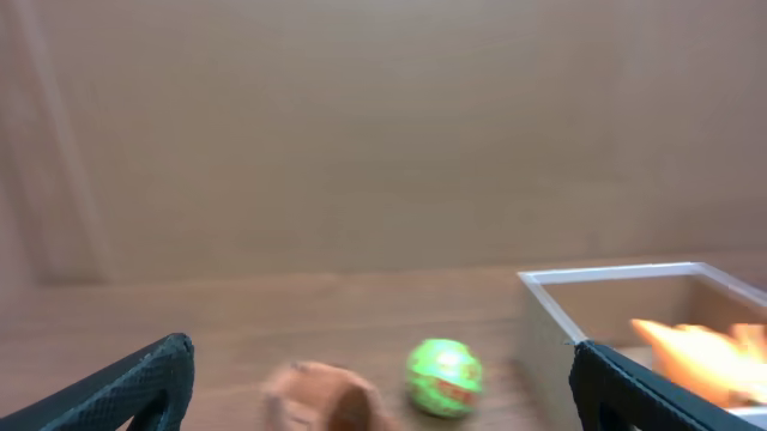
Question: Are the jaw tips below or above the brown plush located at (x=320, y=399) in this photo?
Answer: The jaw tips appear above the brown plush located at (x=320, y=399) in the photo.

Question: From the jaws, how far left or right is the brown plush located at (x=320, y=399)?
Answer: Maybe 4.0 centimeters left.

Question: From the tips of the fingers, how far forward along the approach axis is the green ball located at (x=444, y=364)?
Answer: About 17.3 centimeters along the axis.

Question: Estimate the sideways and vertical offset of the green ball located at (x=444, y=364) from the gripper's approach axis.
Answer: Move 5.1 centimeters right and 18.8 centimeters down.

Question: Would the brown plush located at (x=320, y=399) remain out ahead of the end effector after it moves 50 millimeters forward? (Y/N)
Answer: Y

